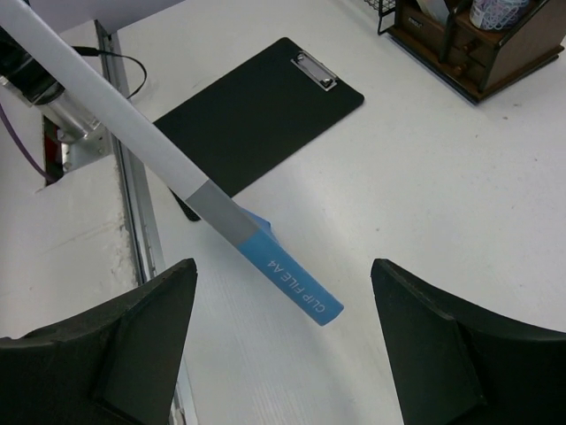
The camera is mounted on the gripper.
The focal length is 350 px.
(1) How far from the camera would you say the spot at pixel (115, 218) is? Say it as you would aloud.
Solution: four hundred ninety-seven millimetres
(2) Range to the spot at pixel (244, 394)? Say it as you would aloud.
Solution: three hundred sixty-six millimetres
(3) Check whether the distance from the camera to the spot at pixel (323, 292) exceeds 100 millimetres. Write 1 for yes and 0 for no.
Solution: 1
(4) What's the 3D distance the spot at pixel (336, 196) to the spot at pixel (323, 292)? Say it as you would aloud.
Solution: two hundred thirty-nine millimetres
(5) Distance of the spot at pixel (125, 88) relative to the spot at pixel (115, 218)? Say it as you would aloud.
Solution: two hundred seventy-six millimetres
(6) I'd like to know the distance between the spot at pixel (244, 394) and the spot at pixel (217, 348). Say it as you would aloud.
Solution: fifty-eight millimetres
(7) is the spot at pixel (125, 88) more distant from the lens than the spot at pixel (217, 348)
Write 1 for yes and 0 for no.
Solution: 1
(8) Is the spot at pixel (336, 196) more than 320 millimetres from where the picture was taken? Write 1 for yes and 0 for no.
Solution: 1
